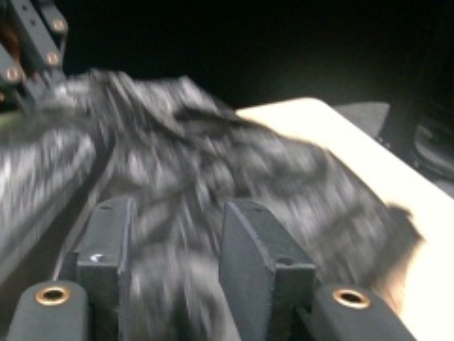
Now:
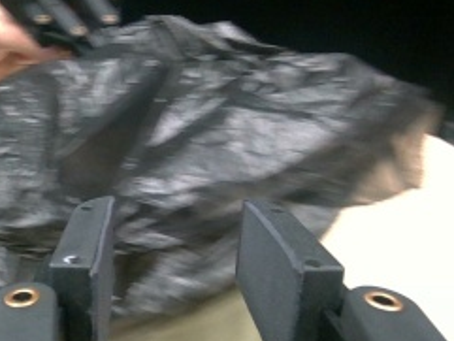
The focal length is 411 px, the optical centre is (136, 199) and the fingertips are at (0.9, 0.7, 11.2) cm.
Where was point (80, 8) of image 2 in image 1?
[17, 43]
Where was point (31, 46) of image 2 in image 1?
out of view
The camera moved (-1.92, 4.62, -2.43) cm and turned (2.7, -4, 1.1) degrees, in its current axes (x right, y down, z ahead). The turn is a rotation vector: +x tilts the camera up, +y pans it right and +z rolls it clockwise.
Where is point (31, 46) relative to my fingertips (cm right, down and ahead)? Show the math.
In image 1: out of view, so can't triangulate
Estimated depth ≈ 27.2 cm
Right of the camera = (x - centre x) × depth / focal length = (31 - 136) × 27.2 / 411 = -6.9 cm
Down from the camera = (y - centre y) × depth / focal length = (46 - 199) × 27.2 / 411 = -10.1 cm
Offset = (right, down, depth) - fingertips = (-6.9, -10.1, 27.2) - (0.9, 0.7, 11.2) = (-7.8, -10.8, 16.0) cm
Would closing now pinch that exact spot? no
